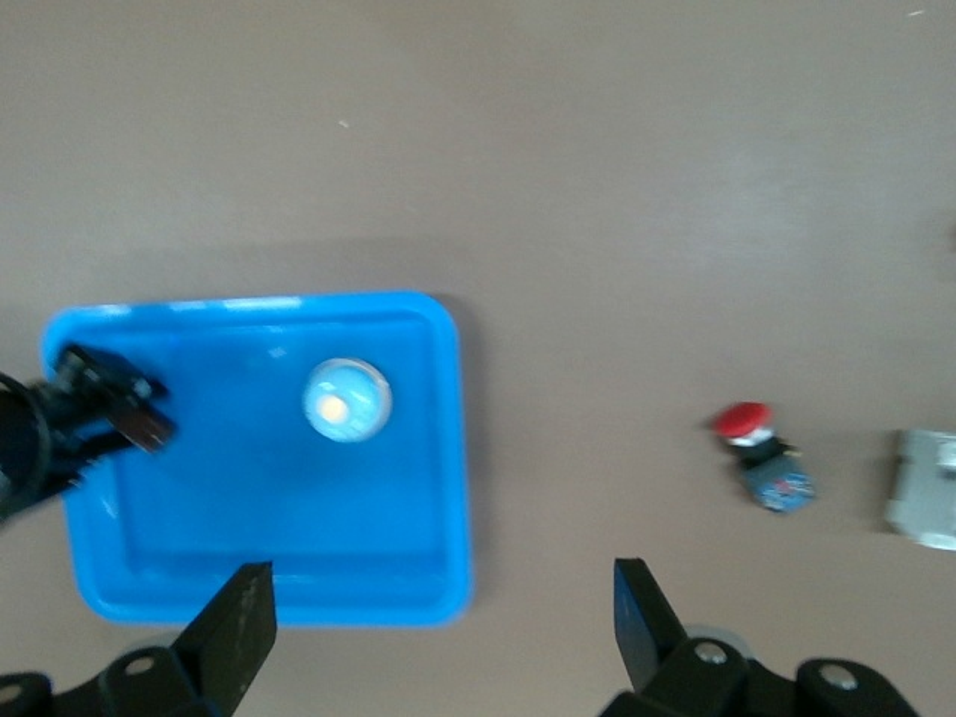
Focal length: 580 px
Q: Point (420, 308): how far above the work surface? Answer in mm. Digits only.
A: 31
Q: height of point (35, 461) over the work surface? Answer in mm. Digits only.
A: 130
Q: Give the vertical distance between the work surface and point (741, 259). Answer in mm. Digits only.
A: 0
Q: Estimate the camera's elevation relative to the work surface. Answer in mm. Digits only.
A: 443
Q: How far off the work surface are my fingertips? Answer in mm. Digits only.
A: 291
